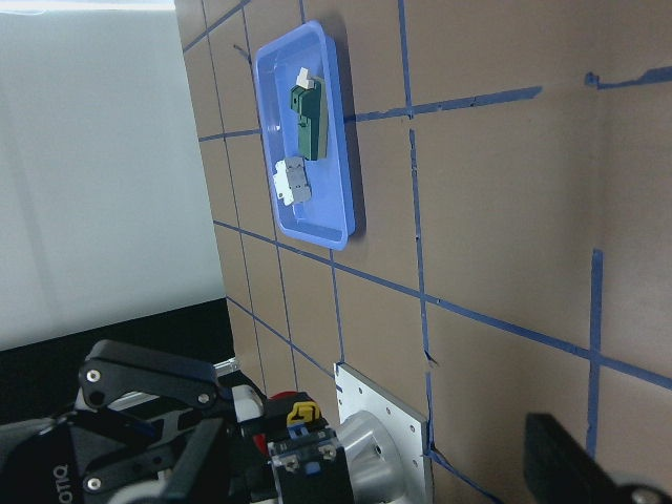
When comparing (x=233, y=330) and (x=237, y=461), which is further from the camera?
(x=233, y=330)

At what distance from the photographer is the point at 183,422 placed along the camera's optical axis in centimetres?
22.7

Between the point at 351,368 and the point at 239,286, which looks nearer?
the point at 351,368

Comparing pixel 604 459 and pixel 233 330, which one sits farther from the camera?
pixel 233 330

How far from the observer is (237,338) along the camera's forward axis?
150.8 cm

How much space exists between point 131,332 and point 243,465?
5.817 feet

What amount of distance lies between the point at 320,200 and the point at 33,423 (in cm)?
64.8

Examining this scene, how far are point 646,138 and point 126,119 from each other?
65.47 inches

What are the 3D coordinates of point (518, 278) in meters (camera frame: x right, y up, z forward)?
(0.181, -0.030, 0.498)

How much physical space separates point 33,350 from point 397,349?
1564mm

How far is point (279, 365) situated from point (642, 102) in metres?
1.022

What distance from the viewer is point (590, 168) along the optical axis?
40.5 cm

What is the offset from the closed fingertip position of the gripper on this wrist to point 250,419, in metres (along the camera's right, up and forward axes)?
(-0.054, -0.020, 0.069)

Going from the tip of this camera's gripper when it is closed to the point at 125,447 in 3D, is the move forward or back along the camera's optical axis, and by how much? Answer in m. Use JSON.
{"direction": "forward", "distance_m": 0.053}

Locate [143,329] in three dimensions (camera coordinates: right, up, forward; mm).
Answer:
(-756, -304, 1845)

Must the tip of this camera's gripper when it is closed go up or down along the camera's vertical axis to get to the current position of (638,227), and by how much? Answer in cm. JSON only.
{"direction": "up", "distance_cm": 7.7}

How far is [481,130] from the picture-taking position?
496mm

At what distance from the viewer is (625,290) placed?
1.321 ft

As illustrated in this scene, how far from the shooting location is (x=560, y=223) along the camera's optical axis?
1.449 ft

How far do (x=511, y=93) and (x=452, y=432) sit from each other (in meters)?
0.442

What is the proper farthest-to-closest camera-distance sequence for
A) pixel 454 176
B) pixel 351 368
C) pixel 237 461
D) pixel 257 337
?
pixel 257 337
pixel 351 368
pixel 454 176
pixel 237 461

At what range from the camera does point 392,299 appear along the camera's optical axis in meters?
0.710

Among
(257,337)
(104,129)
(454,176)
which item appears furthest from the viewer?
(104,129)

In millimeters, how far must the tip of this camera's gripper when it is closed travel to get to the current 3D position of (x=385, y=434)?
671

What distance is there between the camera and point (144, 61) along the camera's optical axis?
165.3cm

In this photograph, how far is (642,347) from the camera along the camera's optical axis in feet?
1.315

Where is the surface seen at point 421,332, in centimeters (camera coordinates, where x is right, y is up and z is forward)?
(10.9, -11.4, 66.4)
